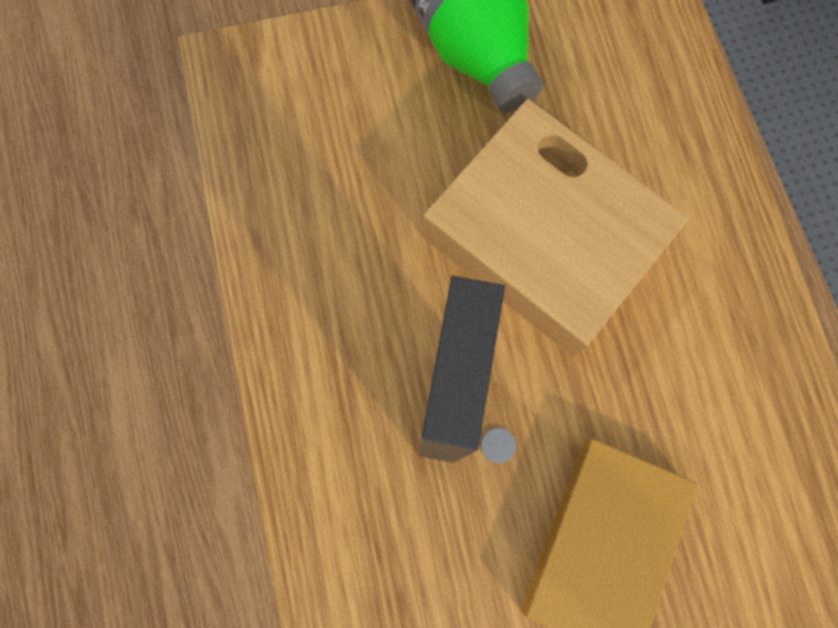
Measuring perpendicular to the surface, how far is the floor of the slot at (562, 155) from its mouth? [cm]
2.5 cm
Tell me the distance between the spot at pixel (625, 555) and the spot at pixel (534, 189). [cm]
20.4 cm
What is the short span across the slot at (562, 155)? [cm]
1.7 cm
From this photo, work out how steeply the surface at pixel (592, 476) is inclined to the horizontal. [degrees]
0 degrees
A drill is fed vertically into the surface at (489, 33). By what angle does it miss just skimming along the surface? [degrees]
57 degrees
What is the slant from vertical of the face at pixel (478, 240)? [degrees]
90 degrees
